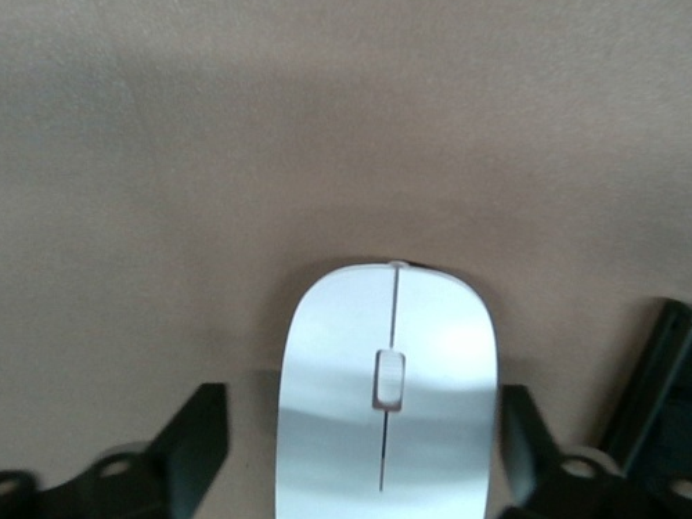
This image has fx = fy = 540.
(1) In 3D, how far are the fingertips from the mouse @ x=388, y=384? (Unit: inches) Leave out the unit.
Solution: 1.7
